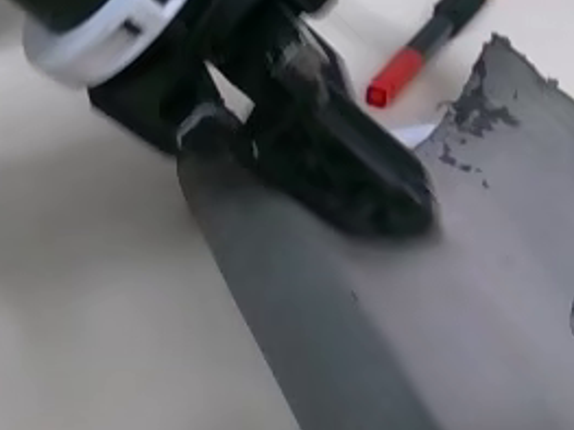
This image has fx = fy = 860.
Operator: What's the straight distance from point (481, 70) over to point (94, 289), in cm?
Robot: Just about 12.5 cm.
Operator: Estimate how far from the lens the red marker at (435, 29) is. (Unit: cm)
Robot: Close to 36.7 cm.
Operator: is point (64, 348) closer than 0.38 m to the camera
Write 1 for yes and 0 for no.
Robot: 1
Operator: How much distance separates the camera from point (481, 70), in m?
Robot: That's 0.252 m.
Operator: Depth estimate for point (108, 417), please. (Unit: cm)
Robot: Looks like 20.8 cm.
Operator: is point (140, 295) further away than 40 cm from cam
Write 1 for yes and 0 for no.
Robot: 0
